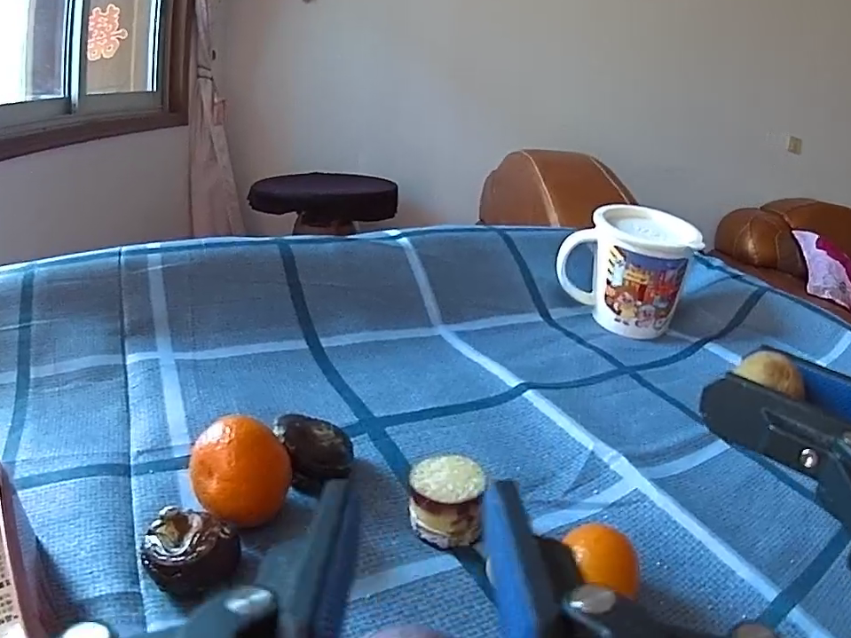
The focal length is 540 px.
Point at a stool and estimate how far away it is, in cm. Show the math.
Pixel: (327, 202)
Edge pixels: (248, 200), (396, 206)
Size in pixels = sqrt((396 - 248)**2 + (206 - 200)**2) = 148 px
Real size ~ 57.5 cm
Distance = focal length * real size / size in pixels = 540 * 57.5 / 148 = 209.8 cm
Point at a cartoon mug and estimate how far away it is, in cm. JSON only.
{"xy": [643, 247], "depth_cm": 40.1}
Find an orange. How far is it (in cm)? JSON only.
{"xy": [239, 467], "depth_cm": 20.7}
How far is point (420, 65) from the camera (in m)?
2.180
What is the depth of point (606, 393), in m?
0.356
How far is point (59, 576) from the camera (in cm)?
17.7
